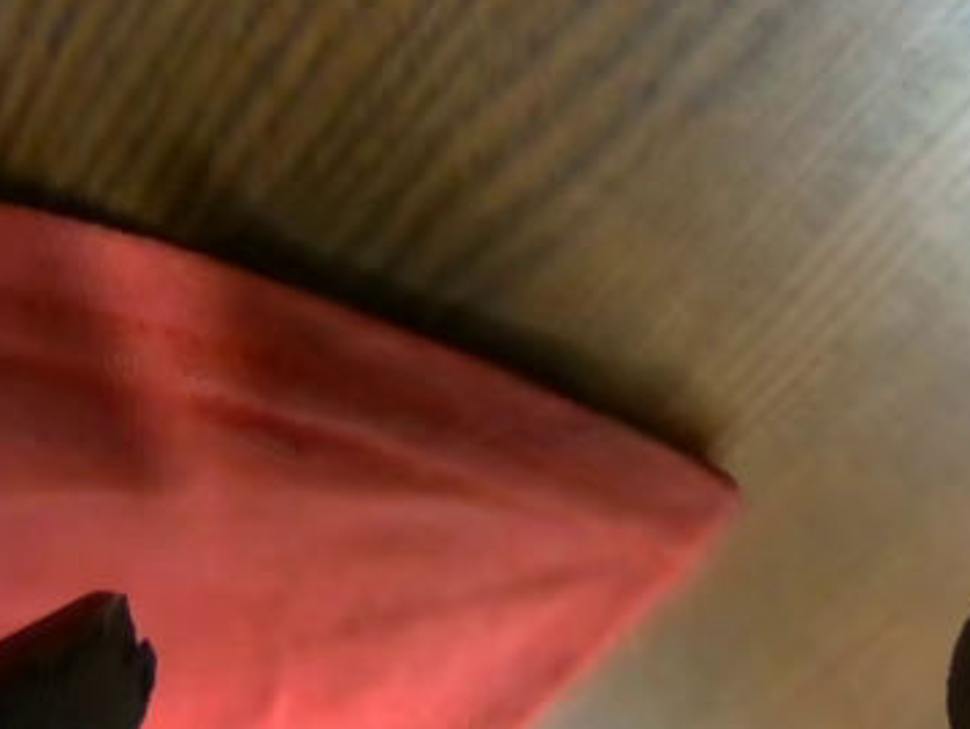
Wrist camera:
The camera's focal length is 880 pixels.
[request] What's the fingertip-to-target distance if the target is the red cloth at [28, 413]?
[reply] 7 centimeters
